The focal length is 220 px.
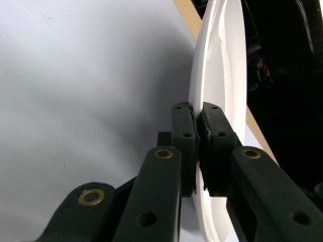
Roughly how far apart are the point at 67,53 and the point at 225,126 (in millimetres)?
84

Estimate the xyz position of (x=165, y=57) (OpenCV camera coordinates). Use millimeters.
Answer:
(4, -53, 181)

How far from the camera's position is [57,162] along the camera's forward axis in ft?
0.320

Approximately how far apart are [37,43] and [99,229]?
3.44 inches

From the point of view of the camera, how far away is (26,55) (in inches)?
3.79

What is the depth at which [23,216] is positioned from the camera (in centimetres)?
8.4

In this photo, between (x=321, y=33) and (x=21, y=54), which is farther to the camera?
(x=321, y=33)

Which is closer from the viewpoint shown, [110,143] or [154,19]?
[110,143]

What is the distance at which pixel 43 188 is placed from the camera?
9.1 cm

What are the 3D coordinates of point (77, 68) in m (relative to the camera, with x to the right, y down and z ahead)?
(-0.042, -0.026, 0.114)

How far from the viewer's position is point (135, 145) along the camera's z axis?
0.445 feet

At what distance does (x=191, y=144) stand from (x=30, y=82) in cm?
7.2

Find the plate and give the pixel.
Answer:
(220, 75)

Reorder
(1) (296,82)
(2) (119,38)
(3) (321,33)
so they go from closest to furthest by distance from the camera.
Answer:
(2) (119,38) → (1) (296,82) → (3) (321,33)

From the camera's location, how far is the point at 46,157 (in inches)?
3.71

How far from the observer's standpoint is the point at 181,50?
20.5 cm

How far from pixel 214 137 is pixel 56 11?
0.321 ft

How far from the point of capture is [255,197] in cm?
5.5
